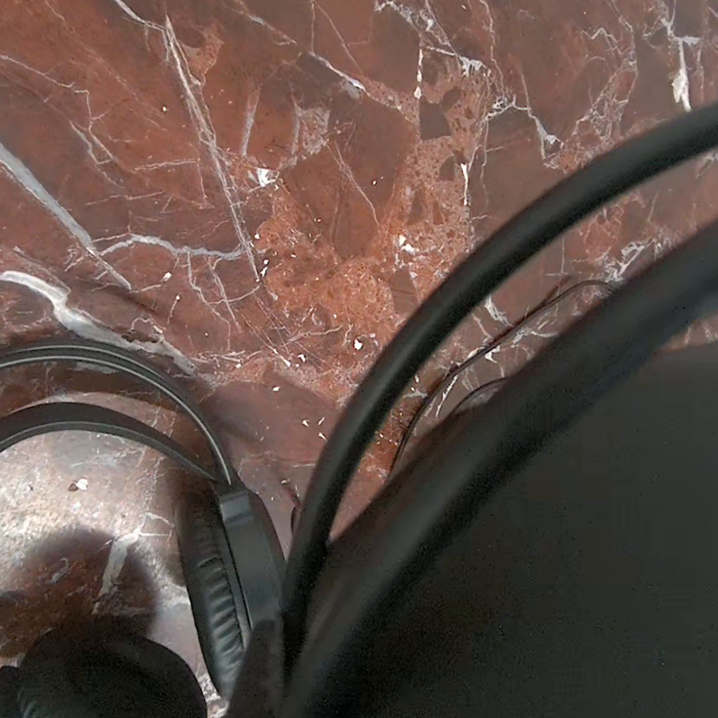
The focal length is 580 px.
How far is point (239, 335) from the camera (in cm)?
35.8
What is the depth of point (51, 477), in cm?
32.3
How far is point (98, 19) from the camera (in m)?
0.291
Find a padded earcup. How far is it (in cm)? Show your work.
Pixel: (112, 707)
Edges: (17, 701), (206, 717)
Size in pixels = sqrt((206 - 17)^2 + (717 - 701)^2) = 190 px
True size: about 9.3 cm
Depth = focal length * true size / size in pixels = 580 * 9.3 / 190 = 28.4 cm
